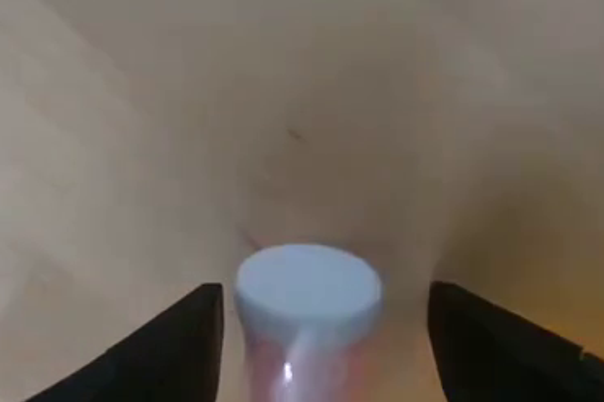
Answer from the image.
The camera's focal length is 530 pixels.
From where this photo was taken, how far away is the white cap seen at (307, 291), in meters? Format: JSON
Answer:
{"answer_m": 0.101}
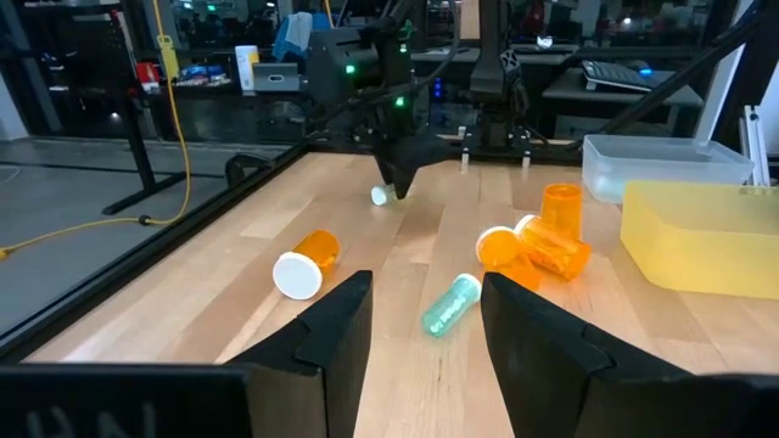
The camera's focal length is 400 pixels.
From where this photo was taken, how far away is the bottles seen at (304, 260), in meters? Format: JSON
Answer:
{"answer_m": 0.349}
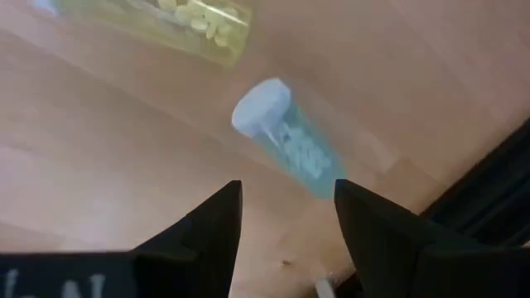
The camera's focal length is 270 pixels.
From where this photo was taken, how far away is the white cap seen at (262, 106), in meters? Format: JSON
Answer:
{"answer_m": 0.112}
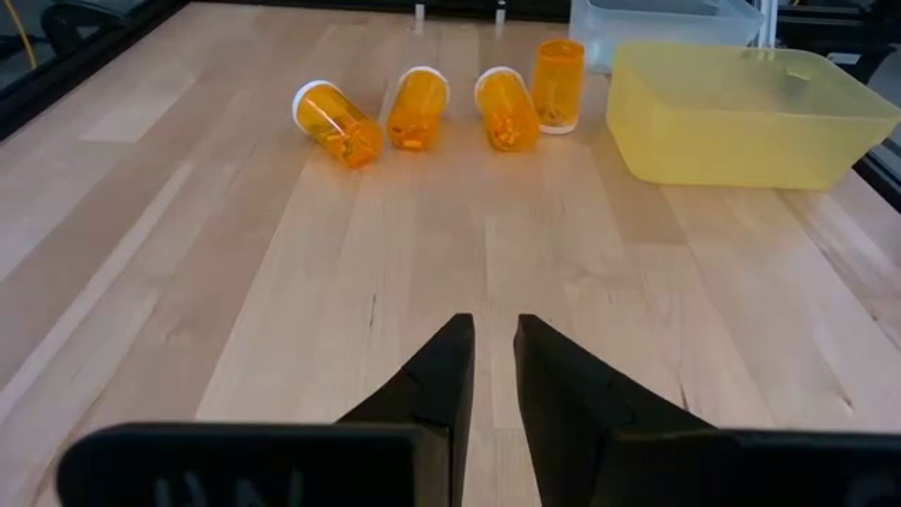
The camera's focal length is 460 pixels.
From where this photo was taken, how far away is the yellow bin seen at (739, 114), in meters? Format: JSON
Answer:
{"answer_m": 0.315}
